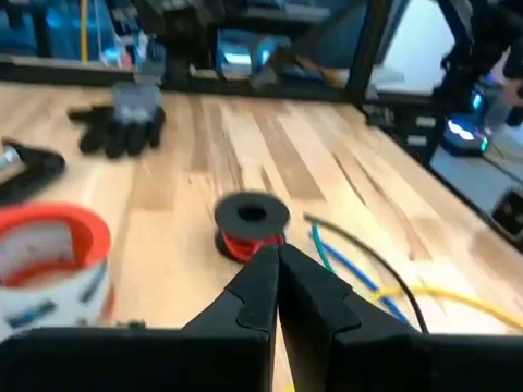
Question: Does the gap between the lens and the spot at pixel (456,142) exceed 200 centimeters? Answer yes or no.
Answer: Yes

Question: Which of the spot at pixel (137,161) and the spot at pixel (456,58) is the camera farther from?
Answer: The spot at pixel (456,58) is further away.

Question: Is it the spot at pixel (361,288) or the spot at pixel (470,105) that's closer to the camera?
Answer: the spot at pixel (361,288)

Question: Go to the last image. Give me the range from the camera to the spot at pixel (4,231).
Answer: Close to 22.7 centimeters.

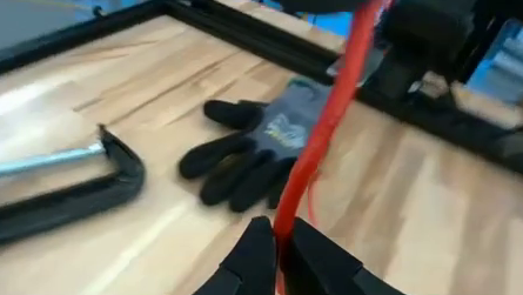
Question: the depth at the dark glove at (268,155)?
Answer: Close to 37.0 centimeters.

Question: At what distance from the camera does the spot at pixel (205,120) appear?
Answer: Roughly 42.2 centimeters.

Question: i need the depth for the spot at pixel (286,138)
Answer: 40.3 centimeters from the camera.

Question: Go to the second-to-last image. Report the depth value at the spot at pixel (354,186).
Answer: Somewhere near 46.5 centimeters.

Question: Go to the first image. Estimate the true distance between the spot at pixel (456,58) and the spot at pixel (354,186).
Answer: Just about 49.7 centimeters.

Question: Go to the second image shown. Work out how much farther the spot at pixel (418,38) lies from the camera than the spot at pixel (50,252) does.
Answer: Estimated 18.4 centimeters.

